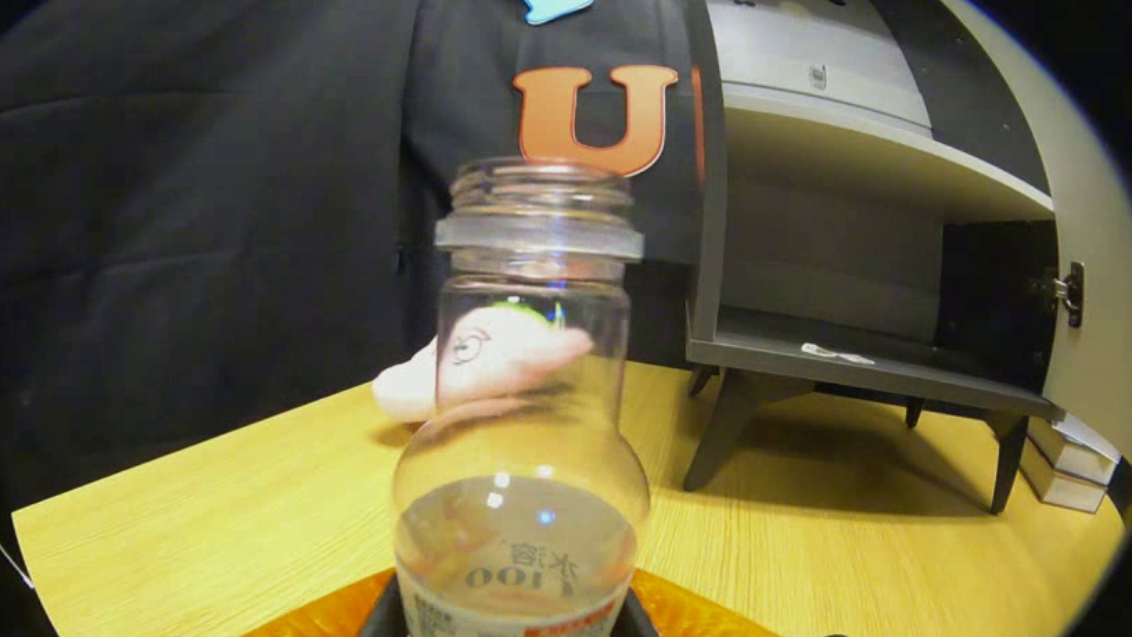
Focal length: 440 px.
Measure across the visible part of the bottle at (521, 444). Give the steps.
Physical span ≈ 5.1 cm
Endpoints: (406, 448), (625, 442)
Span in pixels = √((625 − 406)² + (448 − 442)²) = 219 px
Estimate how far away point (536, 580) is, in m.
0.085
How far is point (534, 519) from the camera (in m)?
0.087
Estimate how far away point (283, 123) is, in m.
0.575
